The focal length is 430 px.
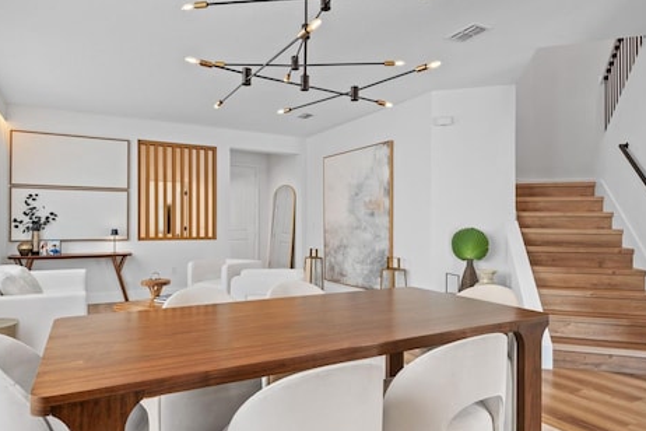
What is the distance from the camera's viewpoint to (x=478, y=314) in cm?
195

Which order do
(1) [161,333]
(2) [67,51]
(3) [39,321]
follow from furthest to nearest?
(2) [67,51] → (3) [39,321] → (1) [161,333]

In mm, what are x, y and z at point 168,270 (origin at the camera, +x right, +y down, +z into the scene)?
(-2410, 864, 6514)

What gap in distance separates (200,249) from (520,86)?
18.1 feet

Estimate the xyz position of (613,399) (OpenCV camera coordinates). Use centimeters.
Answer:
(192, 122, 287)

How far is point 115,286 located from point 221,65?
15.0 feet

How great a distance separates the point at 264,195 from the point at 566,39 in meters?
6.07

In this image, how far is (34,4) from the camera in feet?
9.87

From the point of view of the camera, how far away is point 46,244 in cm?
555

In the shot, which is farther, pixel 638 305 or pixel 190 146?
pixel 190 146

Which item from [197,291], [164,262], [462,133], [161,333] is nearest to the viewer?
[161,333]

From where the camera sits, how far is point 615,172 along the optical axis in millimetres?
4942

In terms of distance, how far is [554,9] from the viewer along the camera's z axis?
10.6 feet

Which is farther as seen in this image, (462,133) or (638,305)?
(462,133)

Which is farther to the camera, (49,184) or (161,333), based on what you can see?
(49,184)

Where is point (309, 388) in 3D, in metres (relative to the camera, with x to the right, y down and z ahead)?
(-0.03, 0.41, 1.00)

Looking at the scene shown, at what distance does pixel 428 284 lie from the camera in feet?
16.9

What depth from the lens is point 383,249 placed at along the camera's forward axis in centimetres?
588

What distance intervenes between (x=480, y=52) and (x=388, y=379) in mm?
3245

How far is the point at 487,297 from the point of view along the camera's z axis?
2451 mm

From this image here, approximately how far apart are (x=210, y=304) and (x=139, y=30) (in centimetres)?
249

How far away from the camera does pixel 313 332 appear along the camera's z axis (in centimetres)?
157

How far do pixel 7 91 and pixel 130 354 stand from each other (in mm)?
5193
